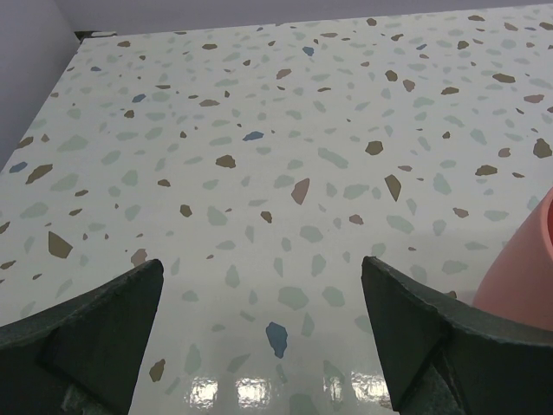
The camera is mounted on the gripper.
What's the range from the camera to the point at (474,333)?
around 6.8 cm
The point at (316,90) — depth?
around 34.9 cm
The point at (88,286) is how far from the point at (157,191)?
around 9.0 cm
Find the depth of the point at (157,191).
around 28.4 cm
